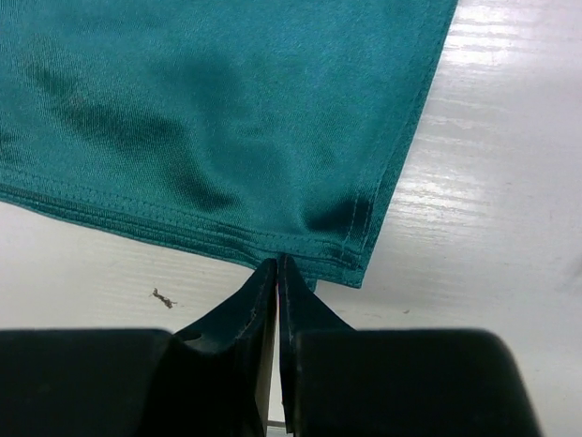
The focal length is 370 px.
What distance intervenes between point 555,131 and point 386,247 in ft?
0.257

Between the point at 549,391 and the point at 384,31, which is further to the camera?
the point at 549,391

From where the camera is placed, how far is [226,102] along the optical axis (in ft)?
0.468

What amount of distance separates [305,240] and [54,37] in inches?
4.90

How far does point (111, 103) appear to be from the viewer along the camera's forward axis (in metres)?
0.144

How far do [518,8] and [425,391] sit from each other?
0.148 m

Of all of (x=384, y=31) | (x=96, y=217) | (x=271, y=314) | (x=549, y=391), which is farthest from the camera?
(x=549, y=391)

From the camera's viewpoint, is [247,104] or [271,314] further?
[247,104]

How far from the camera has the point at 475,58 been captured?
0.134 meters

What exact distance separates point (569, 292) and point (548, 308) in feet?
0.037

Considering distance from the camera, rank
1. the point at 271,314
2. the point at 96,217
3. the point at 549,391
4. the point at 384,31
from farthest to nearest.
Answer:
the point at 549,391 > the point at 96,217 > the point at 384,31 > the point at 271,314

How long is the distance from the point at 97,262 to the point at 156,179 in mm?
54

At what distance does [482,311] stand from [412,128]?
0.092 meters

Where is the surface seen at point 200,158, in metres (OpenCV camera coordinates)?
(-0.037, -0.024, 0.149)

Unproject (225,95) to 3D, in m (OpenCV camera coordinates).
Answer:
(-0.025, -0.047, 0.142)

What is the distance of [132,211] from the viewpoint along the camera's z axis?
160 millimetres

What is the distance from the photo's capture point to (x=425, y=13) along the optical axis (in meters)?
0.128

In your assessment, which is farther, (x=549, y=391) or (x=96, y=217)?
(x=549, y=391)

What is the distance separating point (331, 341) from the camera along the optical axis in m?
0.034

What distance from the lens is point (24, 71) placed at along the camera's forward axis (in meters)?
0.143

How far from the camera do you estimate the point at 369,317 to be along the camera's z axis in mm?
174

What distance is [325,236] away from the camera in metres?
0.158

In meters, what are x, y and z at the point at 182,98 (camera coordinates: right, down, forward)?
(-0.042, -0.046, 0.143)
